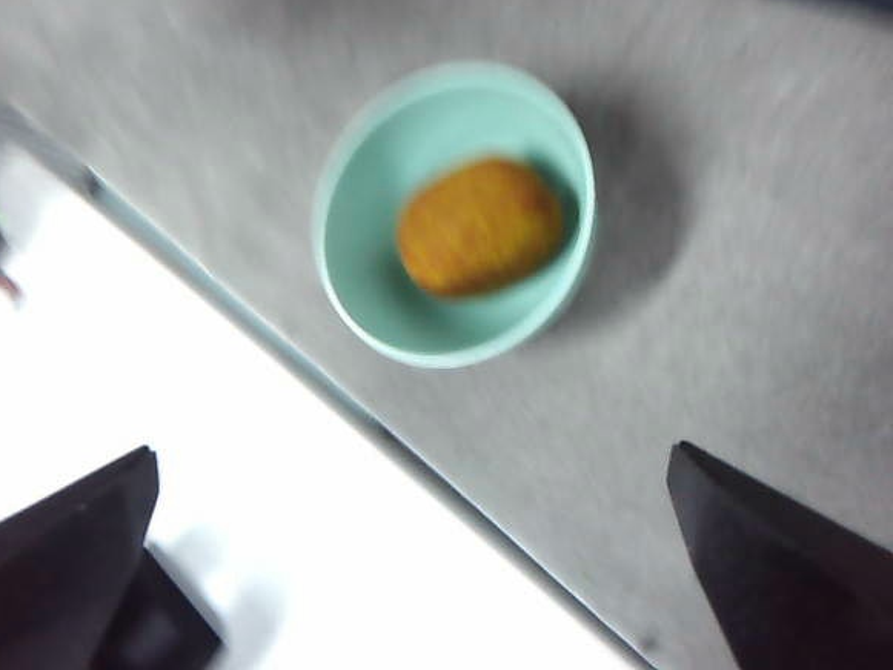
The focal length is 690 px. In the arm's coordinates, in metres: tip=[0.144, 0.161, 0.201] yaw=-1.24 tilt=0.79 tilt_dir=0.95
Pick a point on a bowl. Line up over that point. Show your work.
Bowl: pixel (451, 116)
Spot straight below the gripper: (642, 474)
Offset right in the picture ≈ -0.061 m
Offset up in the picture ≈ 0.151 m
Picture right, in the arm's axes = (cos(yaw), sin(yaw)) = (cos(-1.24), sin(-1.24)) = (0.325, -0.946)
Picture up, in the arm's axes = (-sin(yaw), cos(yaw)) = (0.946, 0.325)
Move = offset right × picture right + offset up × picture up = -0.061 × (0.325, -0.946) + 0.151 × (0.946, 0.325) = (0.123, 0.107) m
Target = tip + move = (0.144, 0.161) + (0.123, 0.107) = (0.267, 0.268) m
Distance to move = √(0.123² + 0.107²) = 0.163 m
Lined up already (within 0.02 m)? 0.163 ≥ 0.02, so no
